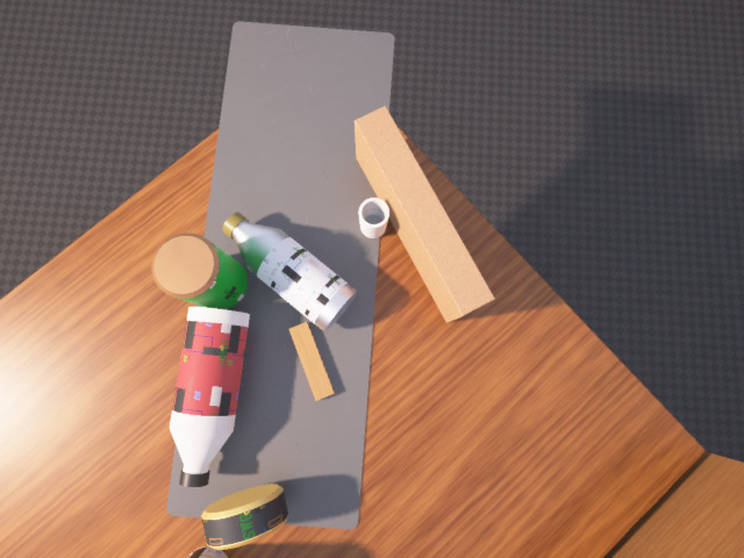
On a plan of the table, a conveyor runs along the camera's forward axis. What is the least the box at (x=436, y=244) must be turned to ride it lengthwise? 31 degrees
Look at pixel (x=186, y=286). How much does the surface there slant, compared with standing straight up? 89 degrees
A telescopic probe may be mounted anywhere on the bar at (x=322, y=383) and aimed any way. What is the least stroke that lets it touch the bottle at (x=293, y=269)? 1 centimetre
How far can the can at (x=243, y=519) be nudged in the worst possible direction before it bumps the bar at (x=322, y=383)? 10 centimetres
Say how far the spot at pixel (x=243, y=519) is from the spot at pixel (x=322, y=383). 16 centimetres
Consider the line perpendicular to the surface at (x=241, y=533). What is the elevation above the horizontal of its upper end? 83 degrees
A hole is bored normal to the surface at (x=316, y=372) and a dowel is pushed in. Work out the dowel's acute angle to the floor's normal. 0 degrees
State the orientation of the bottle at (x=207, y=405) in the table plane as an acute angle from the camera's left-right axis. 84 degrees
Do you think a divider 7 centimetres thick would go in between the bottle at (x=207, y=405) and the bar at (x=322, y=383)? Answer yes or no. no
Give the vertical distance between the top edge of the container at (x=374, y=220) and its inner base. 5 centimetres
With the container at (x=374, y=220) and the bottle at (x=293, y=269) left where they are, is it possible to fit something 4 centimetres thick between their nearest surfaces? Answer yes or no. yes
